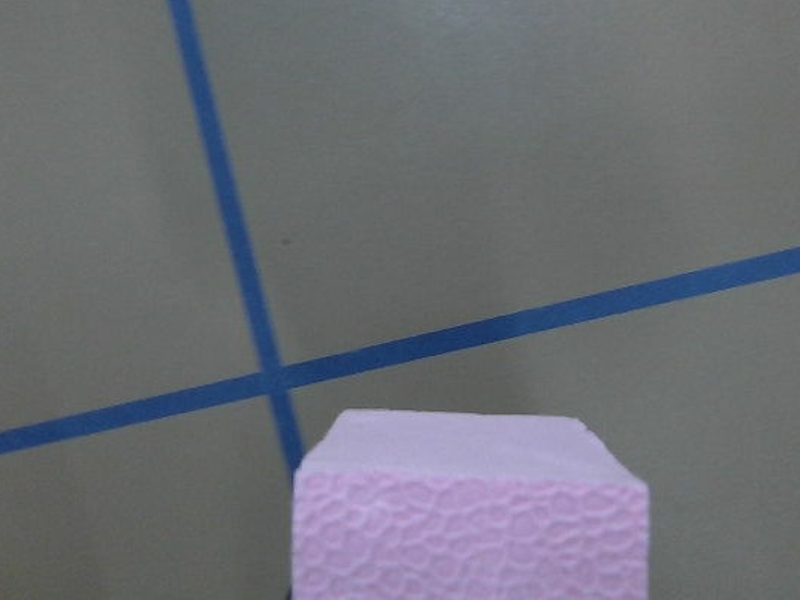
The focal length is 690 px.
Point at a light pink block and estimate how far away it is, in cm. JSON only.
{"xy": [422, 506], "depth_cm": 11.6}
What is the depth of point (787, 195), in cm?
27.7
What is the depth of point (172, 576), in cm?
30.4
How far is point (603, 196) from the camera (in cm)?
28.6
